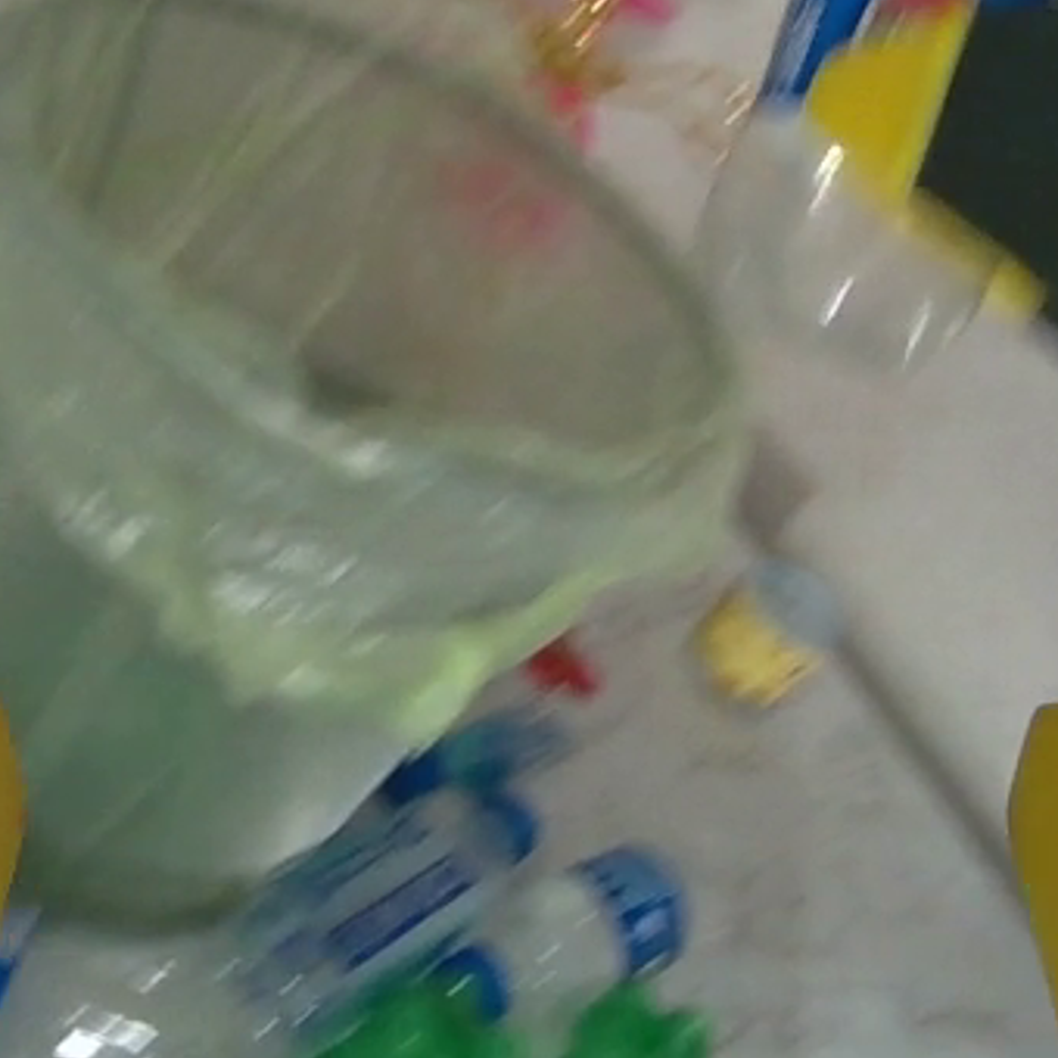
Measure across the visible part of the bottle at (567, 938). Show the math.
Real size ≈ 5.2 cm
Endpoints: (524, 887), (608, 987)
Size in the image = sqrt((608 - 524)^2 + (987 - 887)^2) = 131 px
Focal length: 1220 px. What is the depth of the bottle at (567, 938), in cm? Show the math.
Depth = focal length * real size / size in the image = 1220 * 5.2 / 131 = 48.4 cm
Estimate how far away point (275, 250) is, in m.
0.530
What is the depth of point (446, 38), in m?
0.485
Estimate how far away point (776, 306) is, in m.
0.272
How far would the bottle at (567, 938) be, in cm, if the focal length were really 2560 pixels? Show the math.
Depth = focal length * real size / size in the image = 2560 * 5.2 / 131 = 101.6 cm
